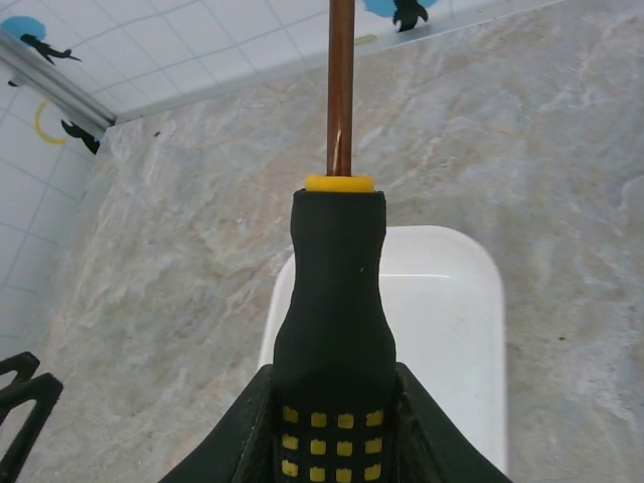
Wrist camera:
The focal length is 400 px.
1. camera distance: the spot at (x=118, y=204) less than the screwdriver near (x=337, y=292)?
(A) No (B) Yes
A
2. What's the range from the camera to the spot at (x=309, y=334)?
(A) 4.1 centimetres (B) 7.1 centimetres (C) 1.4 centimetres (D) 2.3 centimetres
B
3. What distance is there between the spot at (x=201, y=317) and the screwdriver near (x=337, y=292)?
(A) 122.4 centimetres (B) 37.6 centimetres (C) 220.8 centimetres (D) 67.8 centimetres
B
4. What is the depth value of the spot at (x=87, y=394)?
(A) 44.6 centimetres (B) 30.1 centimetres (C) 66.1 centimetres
A
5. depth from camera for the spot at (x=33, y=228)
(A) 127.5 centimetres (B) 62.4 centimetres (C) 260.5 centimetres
B
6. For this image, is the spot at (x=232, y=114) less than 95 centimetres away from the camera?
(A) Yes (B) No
A
